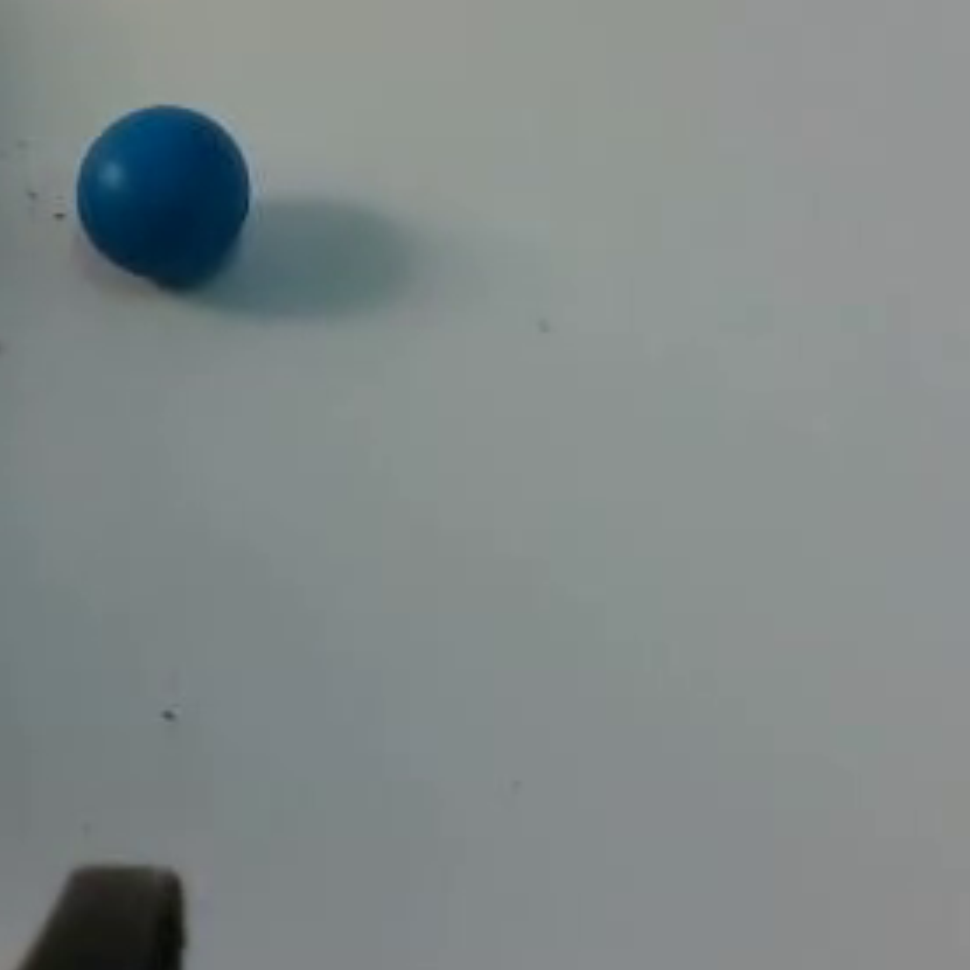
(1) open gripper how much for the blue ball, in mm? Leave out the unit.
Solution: 40
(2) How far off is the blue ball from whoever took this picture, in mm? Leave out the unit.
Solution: 498
